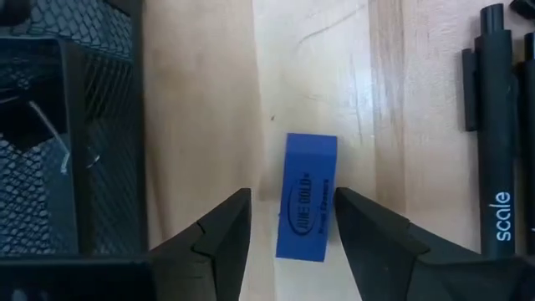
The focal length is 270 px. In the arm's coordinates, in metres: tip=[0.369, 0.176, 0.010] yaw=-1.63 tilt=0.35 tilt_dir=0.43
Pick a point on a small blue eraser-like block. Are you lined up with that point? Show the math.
Small blue eraser-like block: at (308, 196)
Going straight down, the gripper lands at: (294, 200)
Offset right in the picture ≈ 0.006 m
Offset up in the picture ≈ 0.002 m
Picture right, in the arm's axes = (cos(yaw), sin(yaw)) = (cos(-1.63), sin(-1.63)) = (-0.059, -0.998)
Picture up, in the arm's axes = (-sin(yaw), cos(yaw)) = (0.998, -0.059)
Move = offset right × picture right + offset up × picture up = 0.006 × (-0.059, -0.998) + 0.002 × (0.998, -0.059) = (0.002, -0.006) m
New position = tip + move = (0.369, 0.176) + (0.002, -0.006) = (0.371, 0.170) m
Distance to move = √(0.002² + (-0.006)²) = 0.006 m
Lined up (within 0.02 m)? 0.006 < 0.02, so yes
